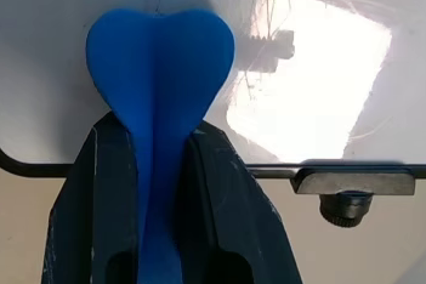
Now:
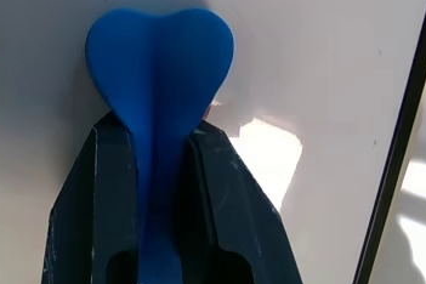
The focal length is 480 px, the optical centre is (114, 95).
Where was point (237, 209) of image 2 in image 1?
on the gripper
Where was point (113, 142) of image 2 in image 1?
on the gripper
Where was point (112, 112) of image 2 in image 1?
on the gripper
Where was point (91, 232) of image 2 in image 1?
on the gripper
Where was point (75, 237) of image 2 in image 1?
on the gripper
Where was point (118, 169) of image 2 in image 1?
on the gripper
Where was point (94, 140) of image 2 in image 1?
on the gripper
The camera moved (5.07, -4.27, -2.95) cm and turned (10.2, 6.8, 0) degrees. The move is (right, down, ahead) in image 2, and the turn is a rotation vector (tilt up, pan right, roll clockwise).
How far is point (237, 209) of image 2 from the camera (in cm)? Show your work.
In image 1: it moves with the camera, so can't triangulate
Estimated depth ≈ 8.6 cm
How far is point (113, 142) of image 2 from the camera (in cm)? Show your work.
In image 1: it moves with the camera, so can't triangulate
Estimated depth ≈ 10.1 cm
